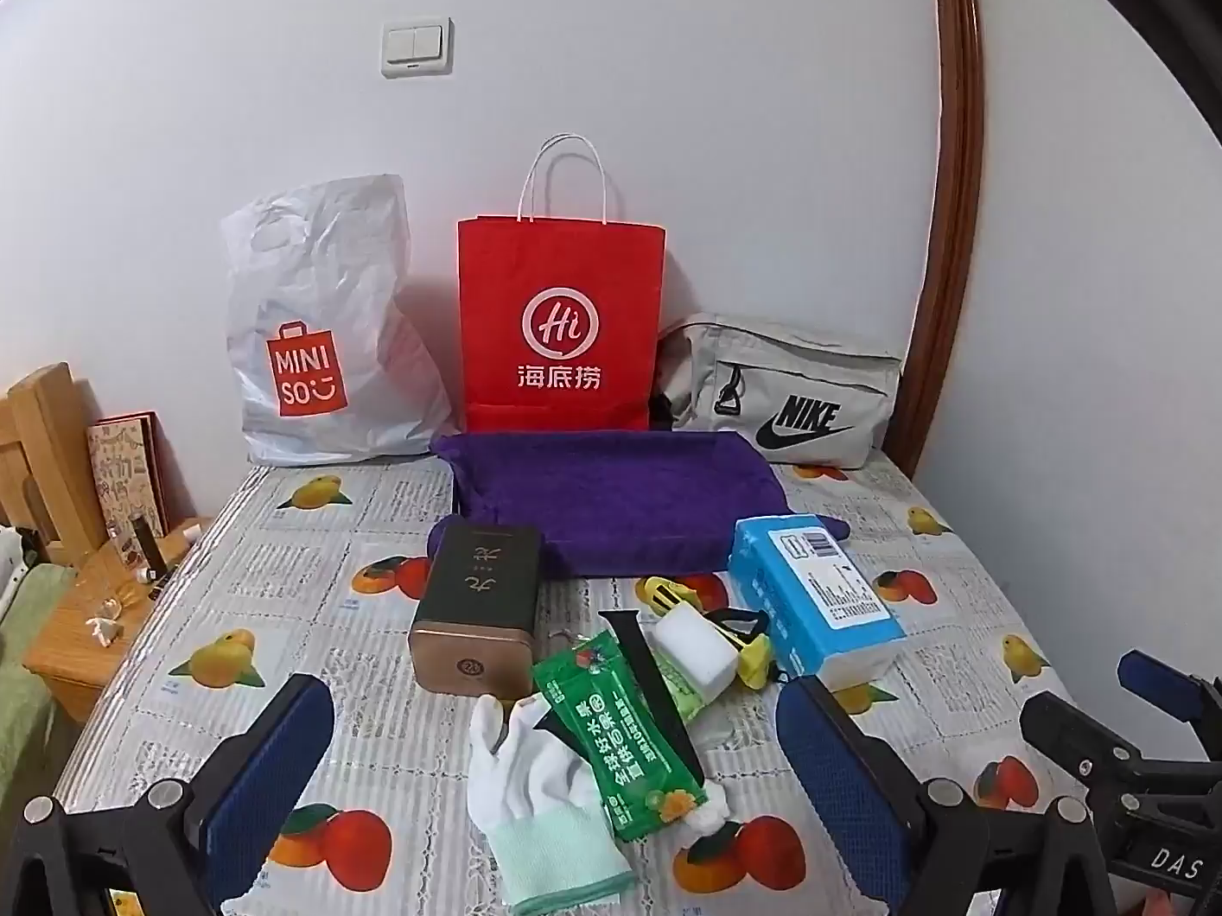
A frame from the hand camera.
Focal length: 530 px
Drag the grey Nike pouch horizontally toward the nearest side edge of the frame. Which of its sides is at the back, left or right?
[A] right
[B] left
[B]

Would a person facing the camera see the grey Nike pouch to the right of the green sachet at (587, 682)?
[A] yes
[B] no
[B]

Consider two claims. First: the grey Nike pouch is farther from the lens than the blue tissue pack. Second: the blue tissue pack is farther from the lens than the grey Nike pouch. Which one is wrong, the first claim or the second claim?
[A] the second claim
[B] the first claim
[A]

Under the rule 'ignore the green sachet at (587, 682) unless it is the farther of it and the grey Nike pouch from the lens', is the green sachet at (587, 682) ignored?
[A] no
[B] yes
[B]

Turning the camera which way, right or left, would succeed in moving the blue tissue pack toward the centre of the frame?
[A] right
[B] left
[A]

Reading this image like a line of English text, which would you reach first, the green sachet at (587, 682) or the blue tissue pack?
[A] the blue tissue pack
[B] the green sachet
[B]

